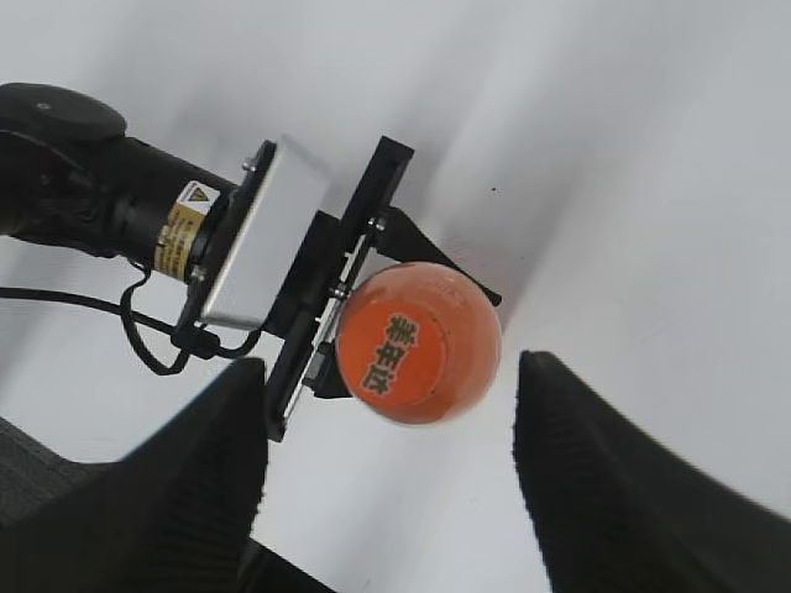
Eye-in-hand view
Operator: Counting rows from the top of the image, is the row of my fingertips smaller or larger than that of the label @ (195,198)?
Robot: larger
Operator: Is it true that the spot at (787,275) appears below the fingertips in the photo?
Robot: no
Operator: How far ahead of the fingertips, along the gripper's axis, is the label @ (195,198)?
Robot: approx. 178mm
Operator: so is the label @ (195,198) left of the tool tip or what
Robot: yes
